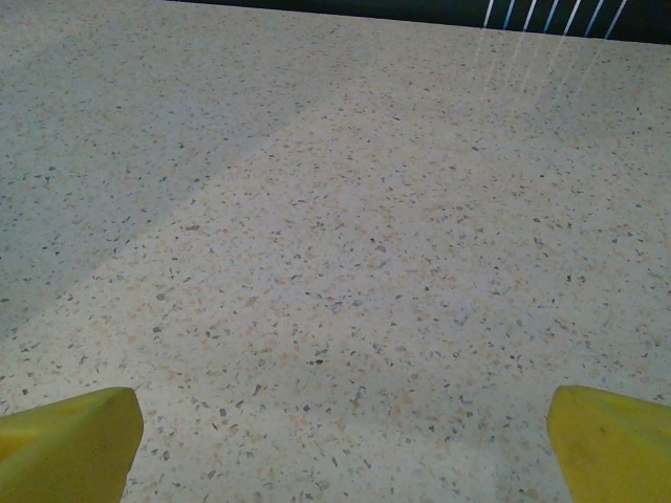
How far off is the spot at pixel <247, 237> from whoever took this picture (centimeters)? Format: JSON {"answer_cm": 21.8}
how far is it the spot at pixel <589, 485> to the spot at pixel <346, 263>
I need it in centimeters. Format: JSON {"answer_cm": 14.2}
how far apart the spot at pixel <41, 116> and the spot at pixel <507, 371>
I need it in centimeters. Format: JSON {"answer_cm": 33.4}
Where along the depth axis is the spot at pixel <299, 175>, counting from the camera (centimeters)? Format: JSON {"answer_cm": 24.8}
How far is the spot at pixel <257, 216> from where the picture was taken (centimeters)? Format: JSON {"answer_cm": 22.8}
